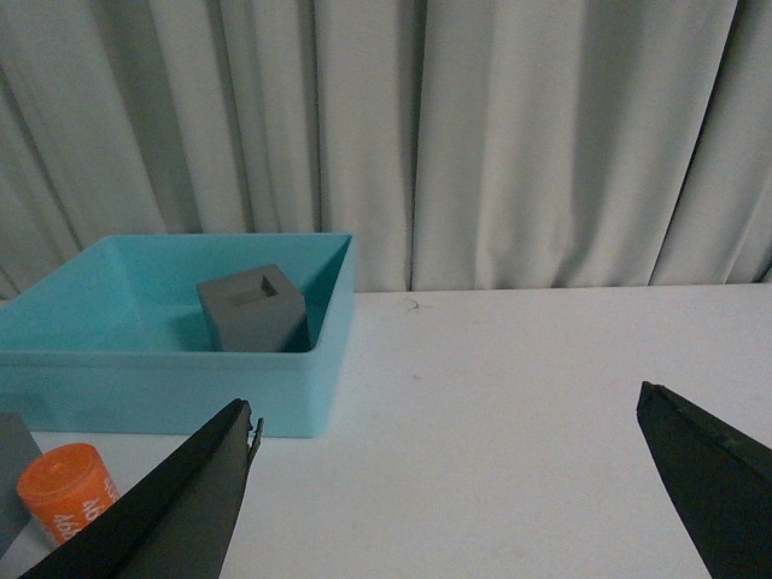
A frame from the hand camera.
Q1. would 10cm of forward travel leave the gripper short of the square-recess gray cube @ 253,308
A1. Yes.

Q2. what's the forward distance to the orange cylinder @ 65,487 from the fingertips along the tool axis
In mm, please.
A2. ~123mm.

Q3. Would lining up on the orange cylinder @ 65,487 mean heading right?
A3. No.

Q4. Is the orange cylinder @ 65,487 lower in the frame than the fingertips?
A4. Yes.

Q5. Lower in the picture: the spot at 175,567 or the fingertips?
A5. The spot at 175,567.

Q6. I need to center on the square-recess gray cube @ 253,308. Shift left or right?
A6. Left.

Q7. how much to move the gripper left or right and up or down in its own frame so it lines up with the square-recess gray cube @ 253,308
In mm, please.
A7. 140mm to the left, 179mm down.

